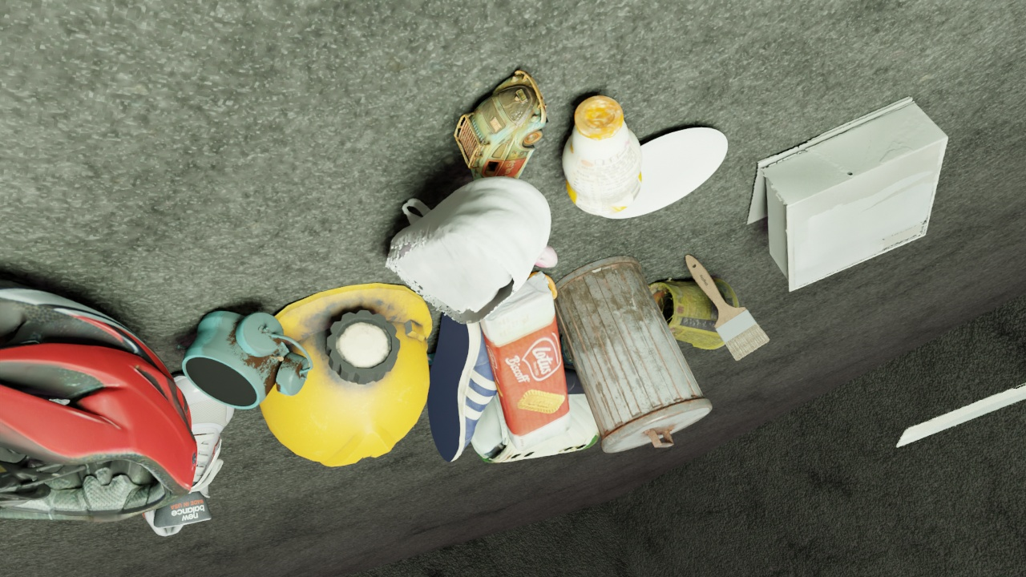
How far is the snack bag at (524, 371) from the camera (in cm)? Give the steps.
Edge pixels: (514, 292), (550, 437)
Actual size parallel to the image plane: about 16.3 cm
Size in pixels = sqrt((550 - 514)^2 + (437 - 292)^2) = 149 px
Focal length: about 740 px
Distance from the camera = focal length * actual size / size in pixels = 740 * 16.3 / 149 = 81.0 cm
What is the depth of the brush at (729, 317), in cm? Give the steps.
Edge pixels: (687, 254), (751, 353)
Actual size parallel to the image plane: about 14.2 cm
Size in pixels = sqrt((751 - 687)^2 + (353 - 254)^2) = 118 px
Distance from the camera = focal length * actual size / size in pixels = 740 * 14.2 / 118 = 89.1 cm
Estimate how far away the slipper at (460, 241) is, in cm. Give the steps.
Edge pixels: (387, 254), (555, 254)
Actual size parallel to the image plane: about 13.1 cm
Size in pixels = 555 - 387 = 168 px
Distance from the camera = focal length * actual size / size in pixels = 740 * 13.1 / 168 = 57.7 cm
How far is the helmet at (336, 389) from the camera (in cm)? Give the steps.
Edge pixels: (346, 286), (346, 465)
Actual size parallel to the image plane: about 18.8 cm
Size in pixels = 465 - 286 = 179 px
Distance from the camera = focal length * actual size / size in pixels = 740 * 18.8 / 179 = 77.7 cm
